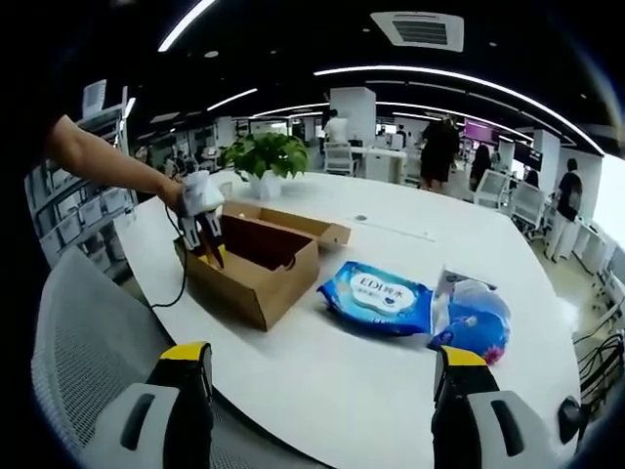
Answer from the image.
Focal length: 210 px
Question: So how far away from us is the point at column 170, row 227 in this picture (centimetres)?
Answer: 66.2 centimetres

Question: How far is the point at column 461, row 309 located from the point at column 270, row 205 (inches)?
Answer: 28.6 inches

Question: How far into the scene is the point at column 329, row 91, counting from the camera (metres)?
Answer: 4.533 metres

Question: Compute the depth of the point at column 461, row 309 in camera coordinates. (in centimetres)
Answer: 24.6 centimetres

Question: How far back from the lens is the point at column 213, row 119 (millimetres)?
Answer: 4559 millimetres

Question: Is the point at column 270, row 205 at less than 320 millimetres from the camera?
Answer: nope

